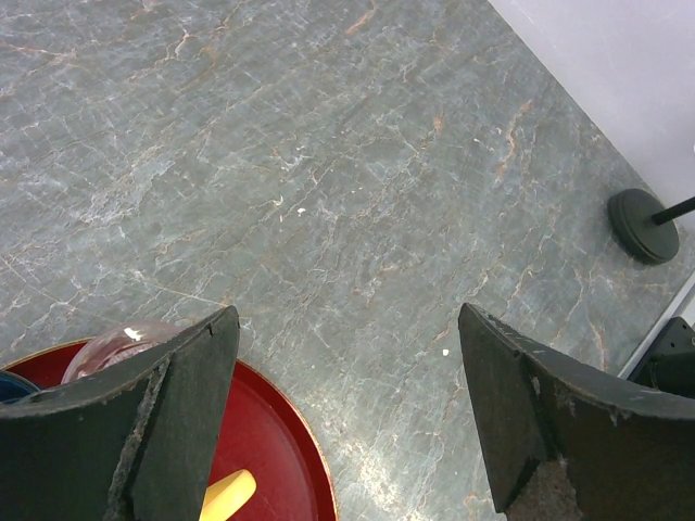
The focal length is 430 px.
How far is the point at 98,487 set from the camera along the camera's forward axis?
0.068m

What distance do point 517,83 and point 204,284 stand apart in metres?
0.537

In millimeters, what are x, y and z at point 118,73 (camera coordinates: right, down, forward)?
(-236, -190, 423)

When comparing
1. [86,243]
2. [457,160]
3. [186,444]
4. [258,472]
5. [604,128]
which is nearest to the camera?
[186,444]

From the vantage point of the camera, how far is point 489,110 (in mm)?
585

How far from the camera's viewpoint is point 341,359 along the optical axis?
39.0 centimetres

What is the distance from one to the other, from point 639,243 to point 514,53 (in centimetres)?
33.9

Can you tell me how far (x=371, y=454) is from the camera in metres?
0.368

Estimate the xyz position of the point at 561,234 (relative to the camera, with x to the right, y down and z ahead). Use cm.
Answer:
(26.6, -3.4, 54.2)

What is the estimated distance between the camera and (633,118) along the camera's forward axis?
0.647 meters

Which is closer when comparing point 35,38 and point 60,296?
point 60,296

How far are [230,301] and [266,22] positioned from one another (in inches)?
13.88

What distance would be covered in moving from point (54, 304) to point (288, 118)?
287 millimetres

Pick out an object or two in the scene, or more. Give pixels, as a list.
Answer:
- clear glass [119, 345]

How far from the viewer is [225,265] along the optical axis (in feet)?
1.272

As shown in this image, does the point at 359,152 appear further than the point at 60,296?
Yes

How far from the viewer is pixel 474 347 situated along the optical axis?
0.131 metres

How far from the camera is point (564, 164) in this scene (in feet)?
1.950
